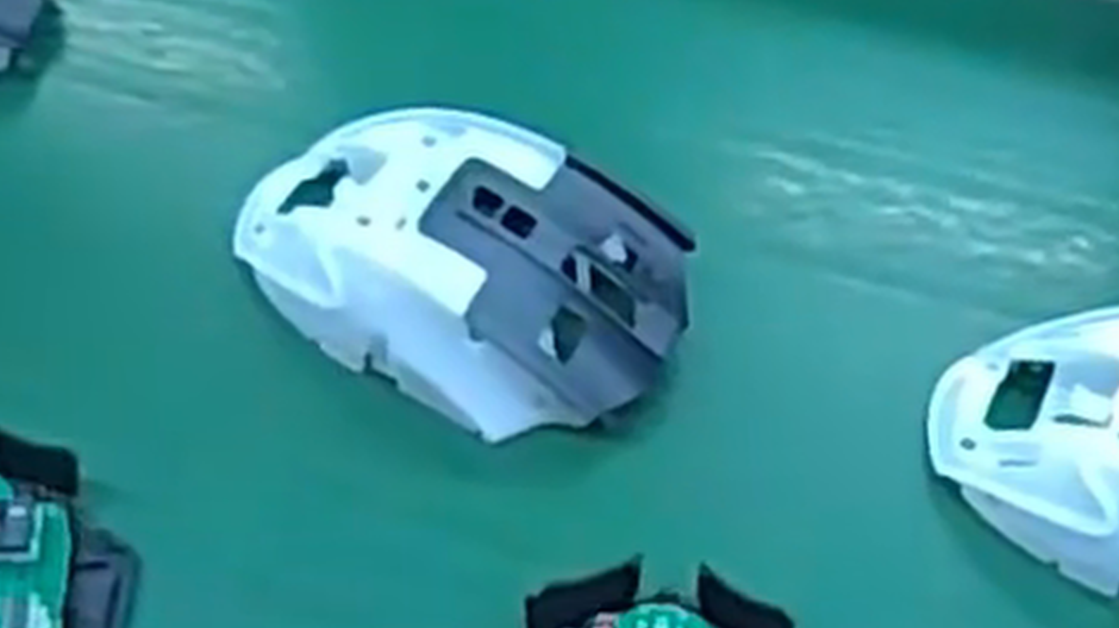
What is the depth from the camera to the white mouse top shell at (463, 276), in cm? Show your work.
Edge pixels: (270, 170), (664, 377)
Physical span parallel to the image plane ≈ 10.8 cm
Span in pixels = √((664 - 270)² + (377 - 170)²) = 445 px
Focal length ≈ 1790 px
Distance = focal length × physical span / span in pixels = 1790 × 10.8 / 445 = 43.4 cm
